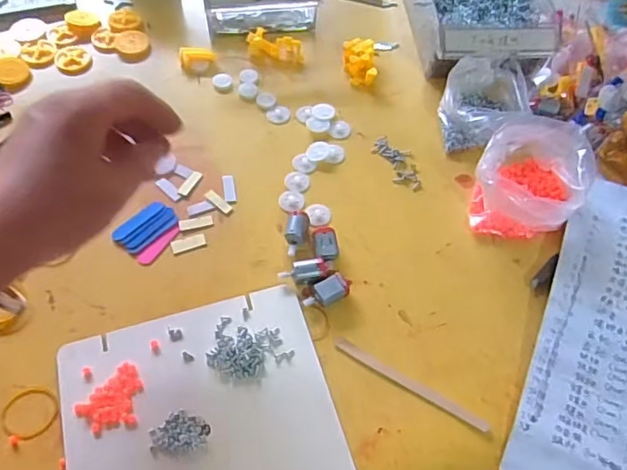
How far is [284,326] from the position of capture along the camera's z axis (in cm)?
39.7

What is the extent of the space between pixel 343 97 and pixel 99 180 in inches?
12.29

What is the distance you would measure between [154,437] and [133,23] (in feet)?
1.433

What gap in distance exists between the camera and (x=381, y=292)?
0.420 m

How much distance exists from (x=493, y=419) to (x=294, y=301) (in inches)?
6.57

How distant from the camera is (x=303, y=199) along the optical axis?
1.509ft

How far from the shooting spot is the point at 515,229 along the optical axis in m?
0.450

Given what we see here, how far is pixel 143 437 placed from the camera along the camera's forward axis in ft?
1.149

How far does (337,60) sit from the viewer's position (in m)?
0.568

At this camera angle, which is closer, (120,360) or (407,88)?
(120,360)

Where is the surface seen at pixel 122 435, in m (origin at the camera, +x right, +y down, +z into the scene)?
(-0.127, 0.134, 0.350)

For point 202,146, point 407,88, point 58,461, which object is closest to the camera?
point 58,461

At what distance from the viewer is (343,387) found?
1.230ft

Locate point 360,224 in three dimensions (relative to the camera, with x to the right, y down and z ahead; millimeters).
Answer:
(41, -9, 455)

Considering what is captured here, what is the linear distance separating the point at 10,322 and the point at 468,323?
0.348m

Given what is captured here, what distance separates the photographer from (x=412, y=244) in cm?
44.7

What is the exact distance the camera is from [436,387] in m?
0.381

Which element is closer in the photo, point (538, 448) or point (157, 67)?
point (538, 448)

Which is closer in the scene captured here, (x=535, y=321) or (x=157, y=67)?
(x=535, y=321)

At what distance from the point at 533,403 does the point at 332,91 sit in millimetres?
344

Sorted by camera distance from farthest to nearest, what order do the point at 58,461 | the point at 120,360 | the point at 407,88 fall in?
1. the point at 407,88
2. the point at 120,360
3. the point at 58,461

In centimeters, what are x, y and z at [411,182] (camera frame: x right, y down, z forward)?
(9.0, -4.8, 47.9)

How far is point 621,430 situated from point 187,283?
1.102ft
